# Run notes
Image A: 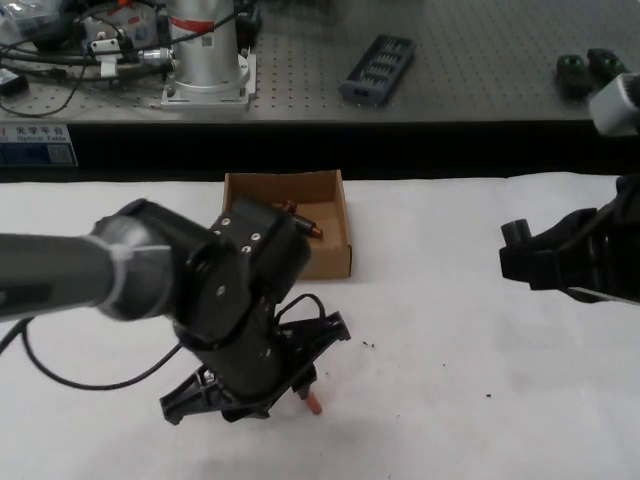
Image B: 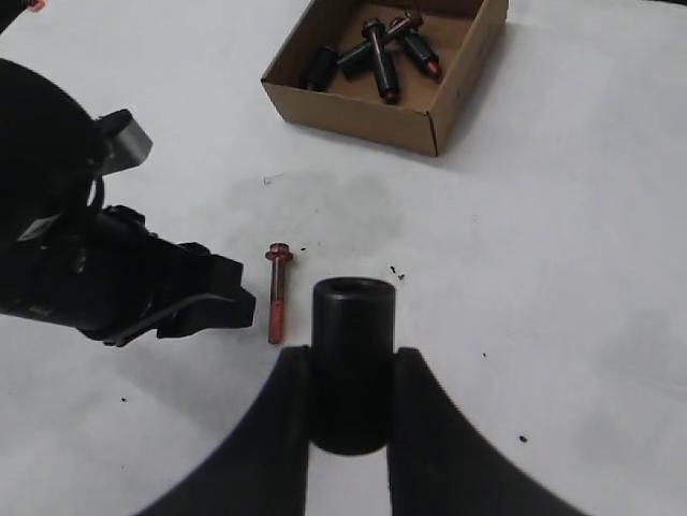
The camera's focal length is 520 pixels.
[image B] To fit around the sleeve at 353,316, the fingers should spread 1.6 centimetres.
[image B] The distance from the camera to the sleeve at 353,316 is 10.4 centimetres.
